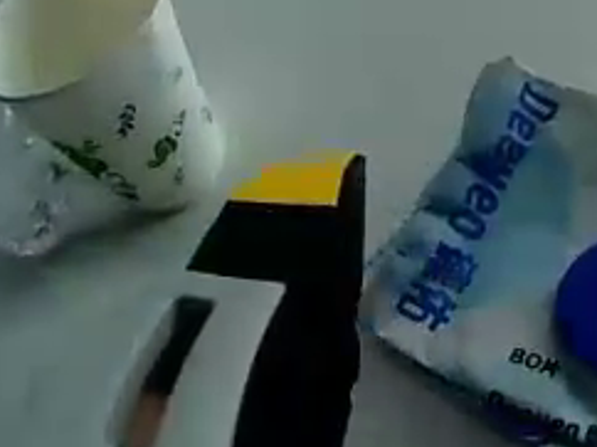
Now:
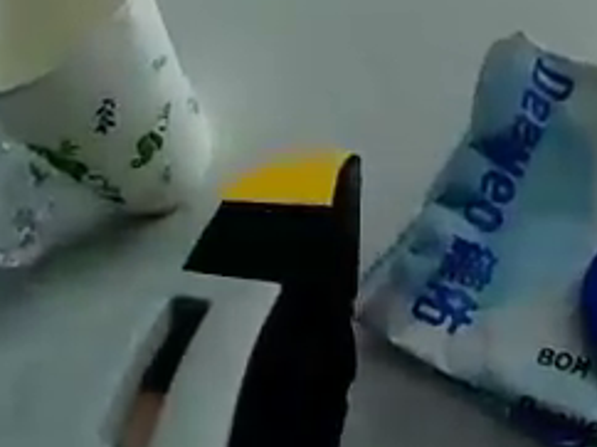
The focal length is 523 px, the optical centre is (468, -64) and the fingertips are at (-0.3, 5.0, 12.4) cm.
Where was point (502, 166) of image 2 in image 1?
[486, 180]
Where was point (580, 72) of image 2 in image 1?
[565, 96]
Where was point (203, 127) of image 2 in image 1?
[215, 133]
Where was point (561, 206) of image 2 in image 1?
[540, 217]
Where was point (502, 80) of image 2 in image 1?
[490, 100]
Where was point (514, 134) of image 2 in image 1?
[498, 152]
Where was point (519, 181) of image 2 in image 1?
[502, 194]
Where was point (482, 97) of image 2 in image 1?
[472, 115]
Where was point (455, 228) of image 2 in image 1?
[441, 235]
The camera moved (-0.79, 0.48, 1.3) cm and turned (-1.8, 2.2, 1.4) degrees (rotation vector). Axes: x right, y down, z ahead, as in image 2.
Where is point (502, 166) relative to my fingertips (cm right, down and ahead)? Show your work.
Match in image 1: (486, 180)
Lens distortion: noticeable, but triangulation still works here
Corrected for the turn = (486, 180) rotated by (1.8, -2.2, -1.4) degrees = (471, 160)
Parallax in x = 471 - 502 = -31 px
Pixels from centre = 471 - 468 = 3 px
Depth = (focal length * move right - pixels from centre * move ahead) / parallax = (523 * (-0.79) - 3 * 1.3) / (-31) = (-413.17 - 3.9) / (-31) = -417.07 / (-31) = 13.5 cm
Right of the camera ≈ 0.9 cm
Down from the camera ≈ 6.4 cm
From the fingertips = (right, down, depth) - fingertips = (0.9, 6.4, 13.5) - (-0.3, 5.0, 12.4) = (1.2, 1.4, 1.1) cm
Is that point where the fingertips would close? maybe
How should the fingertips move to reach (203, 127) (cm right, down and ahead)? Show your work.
Match in image 1: (215, 133)
Lens distortion: too large to triangulate
Depth ≈ 15.6 cm
Right of the camera ≈ -9.2 cm
Down from the camera ≈ 6.6 cm
From the fingertips = (right, down, depth) - fingertips = (-9.2, 6.6, 15.6) - (-0.3, 5.0, 12.4) = (-8.9, 1.6, 3.2) cm
Is that point where the fingertips would close? no
